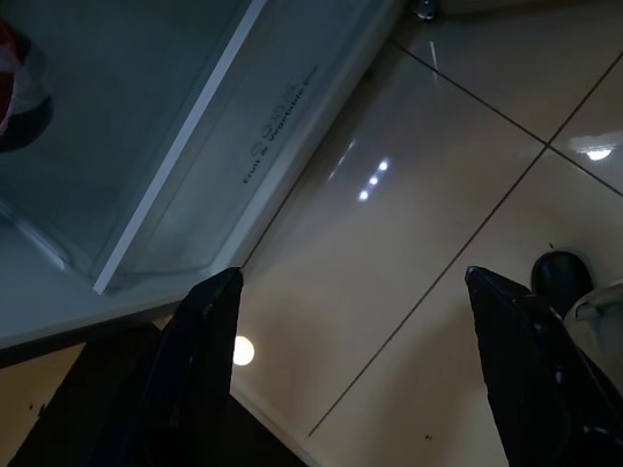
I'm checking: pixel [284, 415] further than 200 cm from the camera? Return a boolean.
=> false
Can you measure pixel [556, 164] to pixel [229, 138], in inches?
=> 15.2 in
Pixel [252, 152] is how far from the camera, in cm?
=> 50.5 cm
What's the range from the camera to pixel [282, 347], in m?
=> 0.662 m
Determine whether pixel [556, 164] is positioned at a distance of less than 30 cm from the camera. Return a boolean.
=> false
